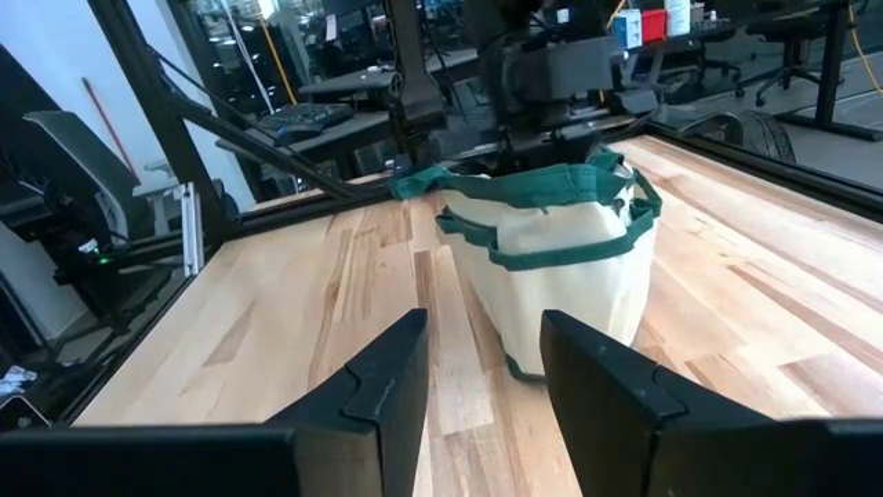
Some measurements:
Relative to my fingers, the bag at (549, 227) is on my right.
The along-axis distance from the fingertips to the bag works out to 0.133 m.
